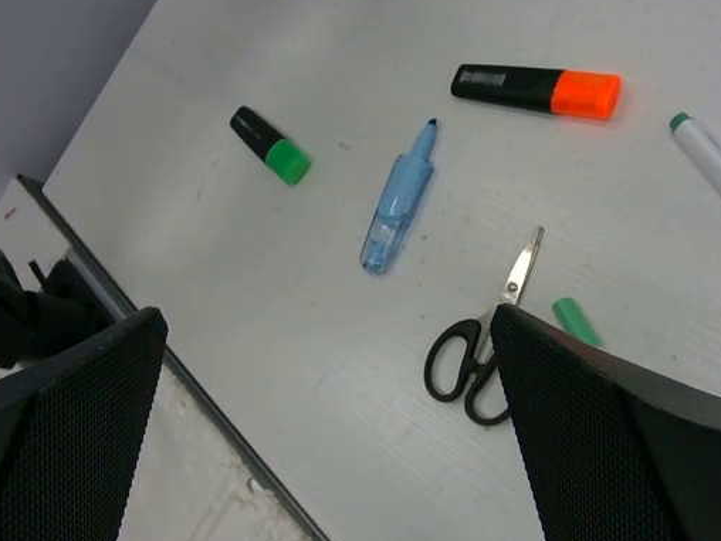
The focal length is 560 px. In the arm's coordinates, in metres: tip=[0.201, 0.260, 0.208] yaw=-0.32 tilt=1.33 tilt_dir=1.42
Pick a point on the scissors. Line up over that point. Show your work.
Scissors: pixel (471, 330)
Where the gripper would land: (533, 390)
Error right in the image ≈ -0.030 m
Error up in the image ≈ 0.035 m
Image right, in the arm's axes = (cos(yaw), sin(yaw)) = (cos(-0.32), sin(-0.32)) = (0.949, -0.315)
Image up, in the arm's axes = (-sin(yaw), cos(yaw)) = (0.315, 0.949)
Move = error right · image right + error up · image up = -0.030 · (0.949, -0.315) + 0.035 · (0.315, 0.949) = (-0.017, 0.043) m
Goal = tip + move = (0.201, 0.260) + (-0.017, 0.043) = (0.184, 0.303) m
Distance to move = √((-0.017)² + 0.043²) = 0.046 m
Lined up before the move (within 0.02 m)? 0.046 ≥ 0.02, so no
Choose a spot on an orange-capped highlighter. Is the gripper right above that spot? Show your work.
Orange-capped highlighter: pixel (557, 91)
Where the gripper would land: (533, 390)
Error right in the image ≈ 0.042 m
Error up in the image ≈ 0.167 m
Image right, in the arm's axes = (cos(yaw), sin(yaw)) = (cos(-0.32), sin(-0.32)) = (0.949, -0.315)
Image up, in the arm's axes = (-sin(yaw), cos(yaw)) = (0.315, 0.949)
Move = error right · image right + error up · image up = 0.042 · (0.949, -0.315) + 0.167 · (0.315, 0.949) = (0.092, 0.145) m
Goal = tip + move = (0.201, 0.260) + (0.092, 0.145) = (0.293, 0.405) m
Distance to move = √(0.092² + 0.145²) = 0.172 m
Lined up (within 0.02 m)? 0.172 ≥ 0.02, so no
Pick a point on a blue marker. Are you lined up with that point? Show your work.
Blue marker: pixel (412, 172)
Where the gripper would land: (533, 390)
Error right in the image ≈ -0.056 m
Error up in the image ≈ 0.144 m
Image right, in the arm's axes = (cos(yaw), sin(yaw)) = (cos(-0.32), sin(-0.32)) = (0.949, -0.315)
Image up, in the arm's axes = (-sin(yaw), cos(yaw)) = (0.315, 0.949)
Move = error right · image right + error up · image up = -0.056 · (0.949, -0.315) + 0.144 · (0.315, 0.949) = (-0.008, 0.154) m
Goal = tip + move = (0.201, 0.260) + (-0.008, 0.154) = (0.193, 0.414) m
Distance to move = √((-0.008)² + 0.154²) = 0.154 m
Lined up (within 0.02 m)? 0.154 ≥ 0.02, so no
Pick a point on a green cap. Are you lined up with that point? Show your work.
Green cap: pixel (285, 159)
Where the gripper would land: (533, 390)
Error right in the image ≈ -0.159 m
Error up in the image ≈ 0.184 m
Image right, in the arm's axes = (cos(yaw), sin(yaw)) = (cos(-0.32), sin(-0.32)) = (0.949, -0.315)
Image up, in the arm's axes = (-sin(yaw), cos(yaw)) = (0.315, 0.949)
Move = error right · image right + error up · image up = -0.159 · (0.949, -0.315) + 0.184 · (0.315, 0.949) = (-0.093, 0.225) m
Goal = tip + move = (0.201, 0.260) + (-0.093, 0.225) = (0.108, 0.485) m
Distance to move = √((-0.093)² + 0.225²) = 0.243 m
Lined up (within 0.02 m)? 0.243 ≥ 0.02, so no
